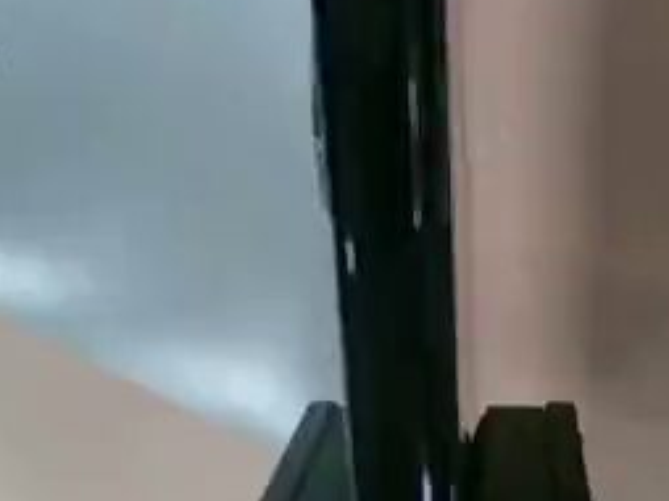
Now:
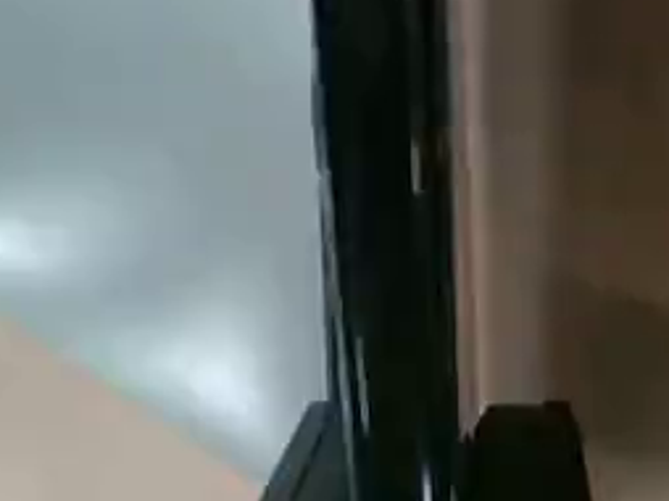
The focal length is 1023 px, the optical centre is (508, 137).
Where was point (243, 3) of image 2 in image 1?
[273, 31]
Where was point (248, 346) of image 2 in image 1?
[275, 348]
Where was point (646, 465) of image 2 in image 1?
[640, 427]
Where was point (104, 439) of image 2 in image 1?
[130, 457]
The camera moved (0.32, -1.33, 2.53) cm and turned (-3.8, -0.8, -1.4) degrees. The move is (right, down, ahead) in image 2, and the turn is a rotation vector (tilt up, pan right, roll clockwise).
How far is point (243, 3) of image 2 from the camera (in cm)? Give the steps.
Match in image 1: (273, 31)
Lens distortion: small
Corrected for the turn = (273, 31) rotated by (3.8, 0.8, 1.4) degrees = (289, -43)
Parallax in x = 289 - 243 = 46 px
Pixels from centre = 289 - 508 = -219 px
Depth = (focal length * move right - pixels from centre * move ahead) / parallax = (1023 * 0.32 - (-219) * 2.53) / 46 = (327.36 - (-554.07)) / 46 = 881.43 / 46 = 19.2 cm
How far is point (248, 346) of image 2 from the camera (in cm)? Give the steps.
Match in image 1: (275, 348)
Lens distortion: small
Corrected for the turn = (275, 348) rotated by (3.8, 0.8, 1.4) degrees = (288, 272)
Parallax in y = 272 - 346 = -74 px
Pixels from centre = 272 - 137 = 135 px
Depth = (focal length * move down - pixels from centre * move ahead) / parallax = (1023 * (-1.33) - 135 * 2.53) / (-74) = (-1360.59 - 341.55) / (-74) = -1702.14 / (-74) = 23.0 cm
